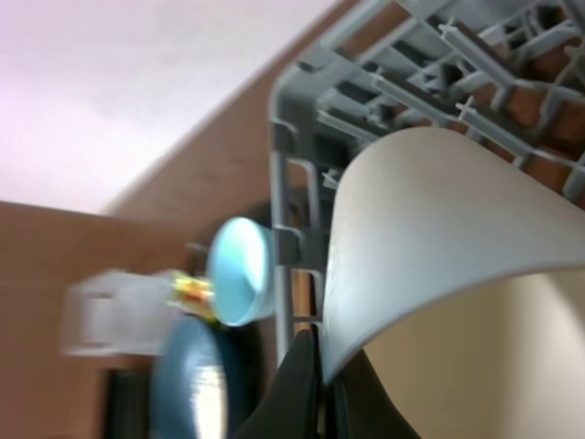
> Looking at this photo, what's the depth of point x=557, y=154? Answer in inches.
Its depth is about 9.0 inches.
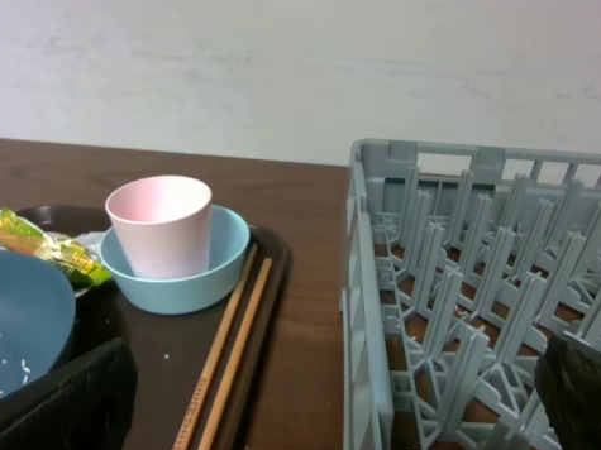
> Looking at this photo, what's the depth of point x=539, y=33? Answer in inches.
Its depth is about 19.3 inches.
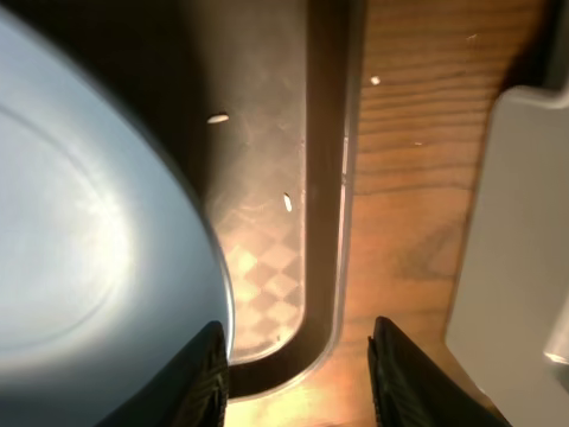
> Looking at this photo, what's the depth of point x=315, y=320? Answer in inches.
Its depth is about 7.6 inches.
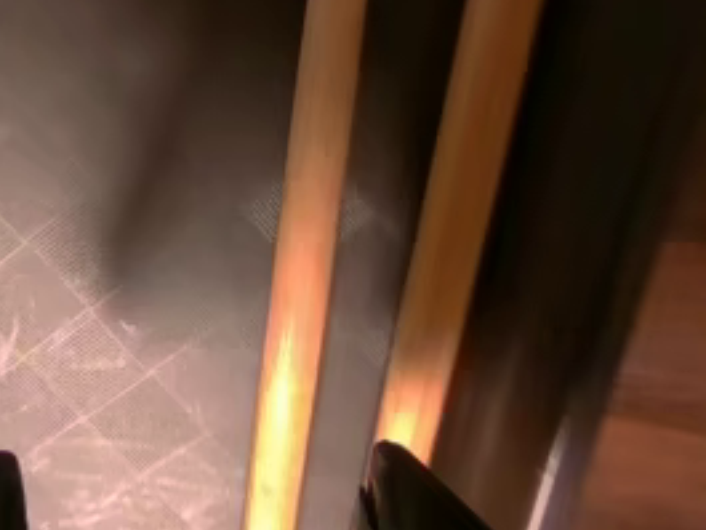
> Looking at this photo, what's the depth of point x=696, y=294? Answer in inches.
Its depth is about 4.8 inches.
